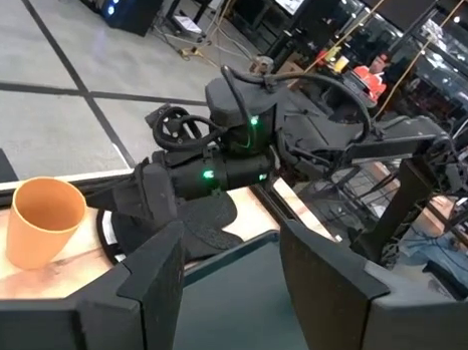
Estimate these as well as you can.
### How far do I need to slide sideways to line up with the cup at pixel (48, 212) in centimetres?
20.3 cm to the left

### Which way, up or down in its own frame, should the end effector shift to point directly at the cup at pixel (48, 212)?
down

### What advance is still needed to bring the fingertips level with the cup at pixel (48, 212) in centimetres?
around 26.9 cm

